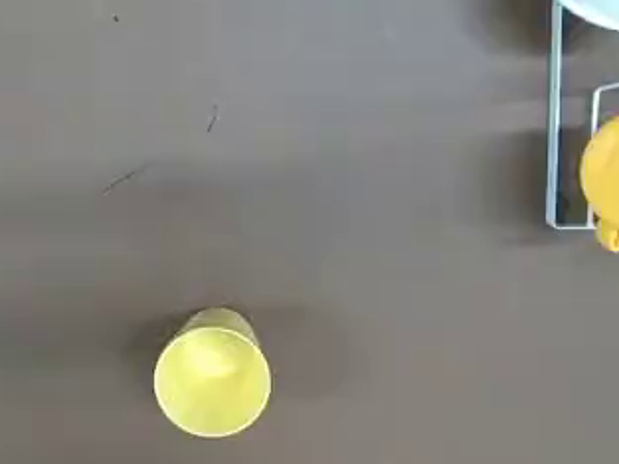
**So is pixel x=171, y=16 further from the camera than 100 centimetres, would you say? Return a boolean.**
False

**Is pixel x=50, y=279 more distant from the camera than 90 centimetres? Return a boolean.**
False

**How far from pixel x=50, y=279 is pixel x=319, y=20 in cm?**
27.5

